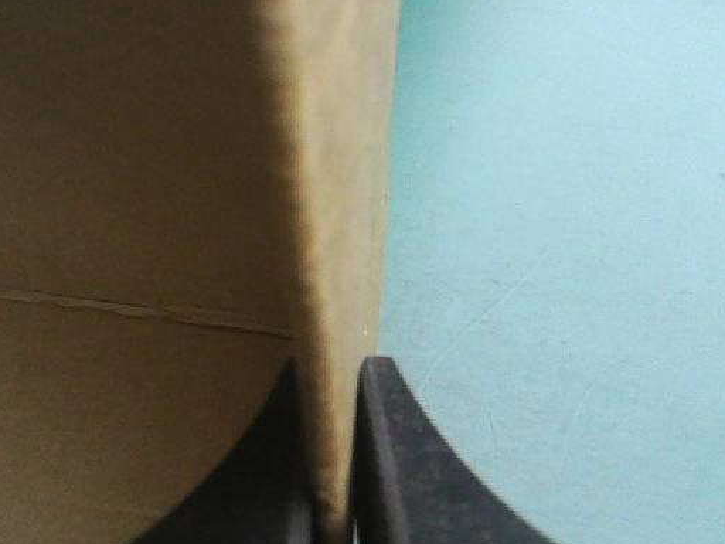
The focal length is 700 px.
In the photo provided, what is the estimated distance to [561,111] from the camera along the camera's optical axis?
0.325 metres

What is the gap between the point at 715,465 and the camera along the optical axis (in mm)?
245

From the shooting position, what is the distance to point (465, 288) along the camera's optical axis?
272mm

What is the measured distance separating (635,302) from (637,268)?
0.016 metres

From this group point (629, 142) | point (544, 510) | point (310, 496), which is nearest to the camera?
point (310, 496)

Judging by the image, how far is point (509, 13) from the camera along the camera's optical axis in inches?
14.15

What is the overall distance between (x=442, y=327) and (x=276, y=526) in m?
0.194

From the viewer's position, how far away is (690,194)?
1.000 feet

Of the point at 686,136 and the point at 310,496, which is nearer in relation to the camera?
the point at 310,496

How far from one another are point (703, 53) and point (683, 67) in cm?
1.8

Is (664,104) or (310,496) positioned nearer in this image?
(310,496)

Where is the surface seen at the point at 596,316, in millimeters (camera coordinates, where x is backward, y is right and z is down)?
(-270, 88, 16)

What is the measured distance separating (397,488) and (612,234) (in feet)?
0.769

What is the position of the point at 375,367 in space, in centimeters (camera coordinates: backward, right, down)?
(-11.6, 0.2, 1.6)

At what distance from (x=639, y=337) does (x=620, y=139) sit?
9.9cm

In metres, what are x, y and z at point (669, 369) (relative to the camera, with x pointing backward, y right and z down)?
(-0.262, 0.110, 0.034)

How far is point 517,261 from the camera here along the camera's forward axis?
0.919 feet

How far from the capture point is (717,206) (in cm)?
30.3

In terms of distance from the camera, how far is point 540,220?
29.1cm

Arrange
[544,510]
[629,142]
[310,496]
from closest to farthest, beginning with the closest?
[310,496], [544,510], [629,142]

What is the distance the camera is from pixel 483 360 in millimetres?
257

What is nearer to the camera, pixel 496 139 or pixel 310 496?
pixel 310 496

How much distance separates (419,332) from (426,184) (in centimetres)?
6.9
